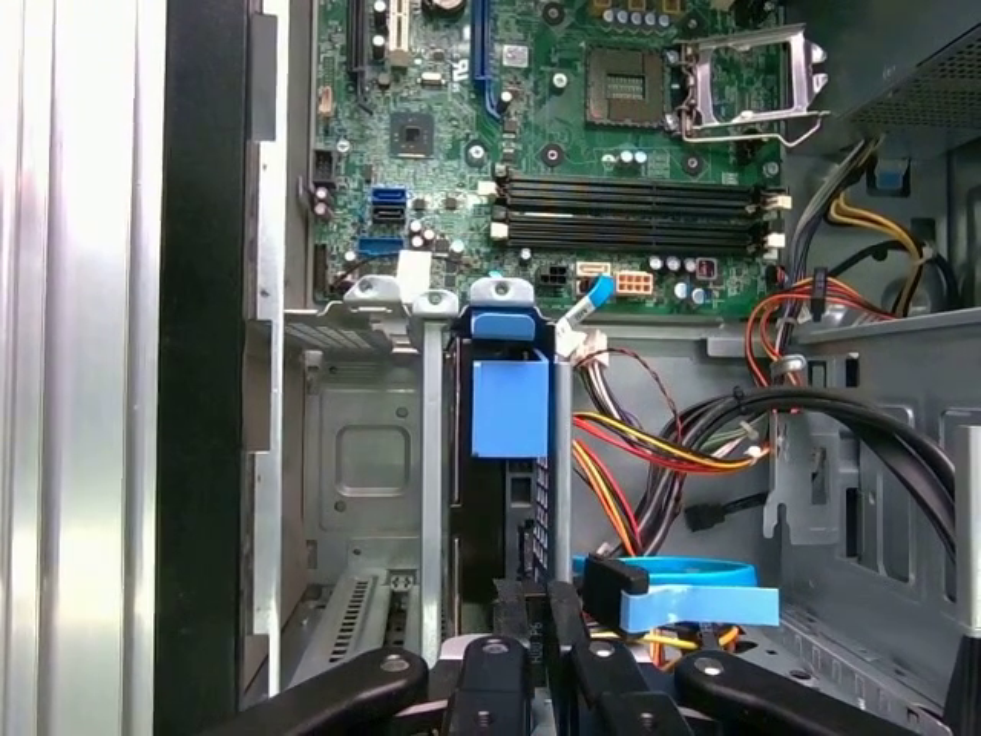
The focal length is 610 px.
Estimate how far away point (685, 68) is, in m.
0.311
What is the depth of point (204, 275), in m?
0.140
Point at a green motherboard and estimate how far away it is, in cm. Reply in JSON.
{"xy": [506, 115], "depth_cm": 30.5}
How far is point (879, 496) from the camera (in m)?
0.264
